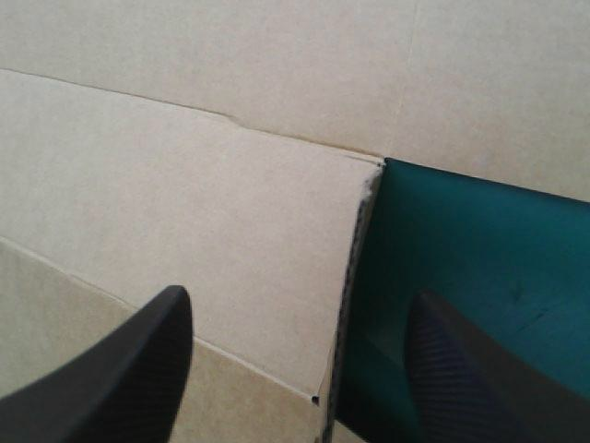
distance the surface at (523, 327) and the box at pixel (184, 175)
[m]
0.171 m
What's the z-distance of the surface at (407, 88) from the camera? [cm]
17.7 cm
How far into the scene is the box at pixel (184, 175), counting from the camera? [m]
0.243 m
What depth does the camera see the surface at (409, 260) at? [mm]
185 mm
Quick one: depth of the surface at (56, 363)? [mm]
329 mm
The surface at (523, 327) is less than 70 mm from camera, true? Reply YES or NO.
NO
